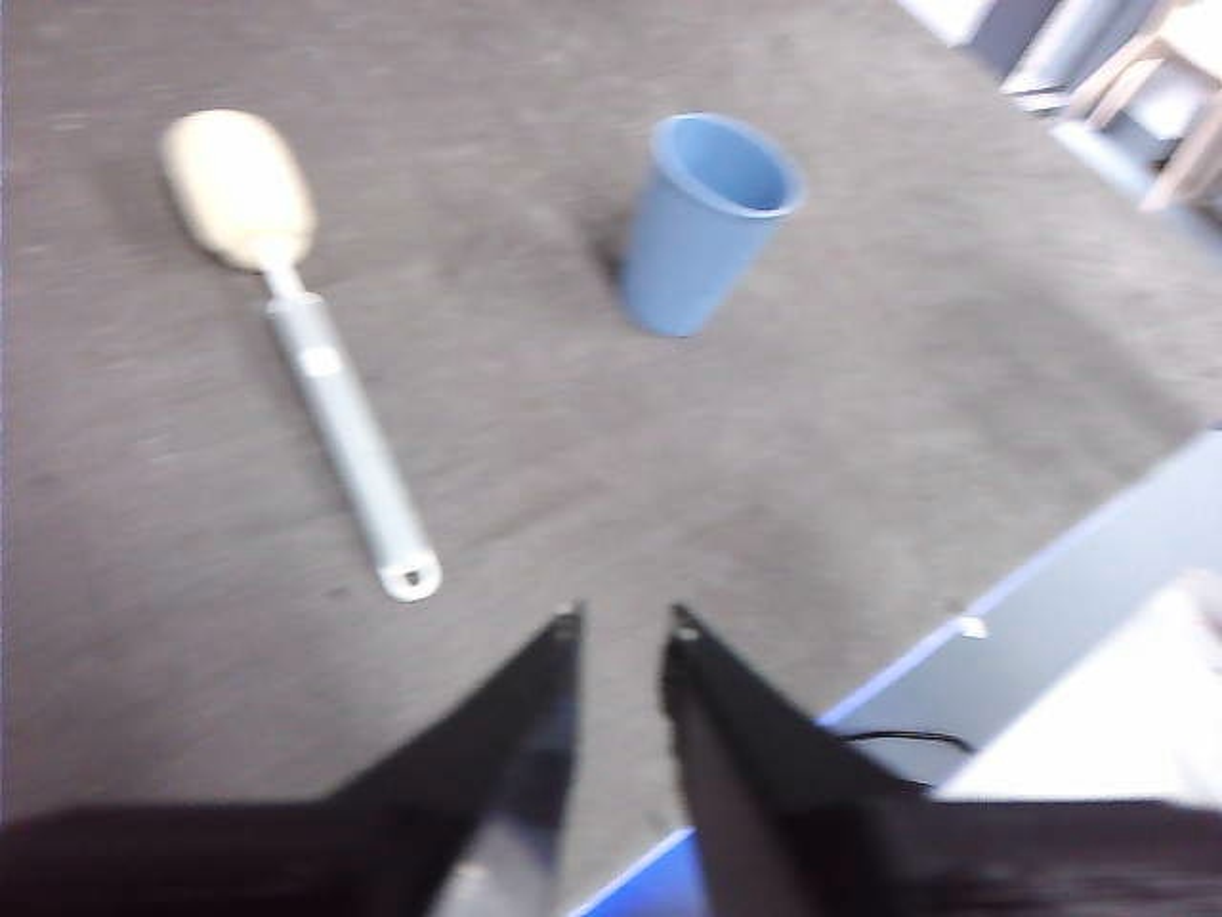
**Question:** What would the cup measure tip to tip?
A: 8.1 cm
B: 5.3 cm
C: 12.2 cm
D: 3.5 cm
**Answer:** C: 12.2 cm

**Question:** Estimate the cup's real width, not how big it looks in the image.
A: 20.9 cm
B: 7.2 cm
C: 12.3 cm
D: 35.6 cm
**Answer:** B: 7.2 cm

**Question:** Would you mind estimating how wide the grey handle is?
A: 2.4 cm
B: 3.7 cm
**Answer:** A: 2.4 cm

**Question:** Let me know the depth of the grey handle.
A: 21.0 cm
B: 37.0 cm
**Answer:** B: 37.0 cm

